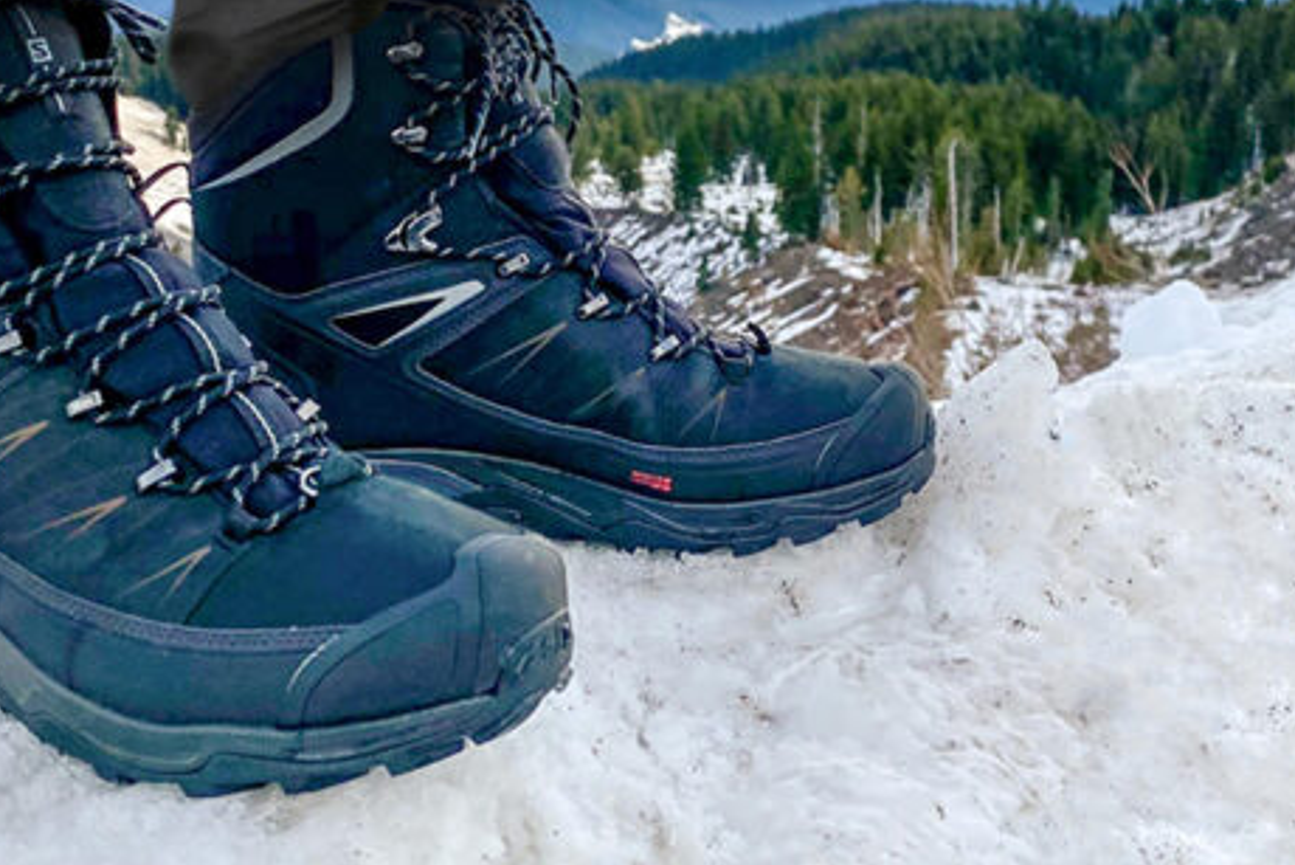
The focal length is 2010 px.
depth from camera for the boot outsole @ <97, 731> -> 60.4 centimeters
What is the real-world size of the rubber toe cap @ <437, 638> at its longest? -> 9.2 centimeters
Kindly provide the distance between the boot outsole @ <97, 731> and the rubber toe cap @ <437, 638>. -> 11.0 centimeters
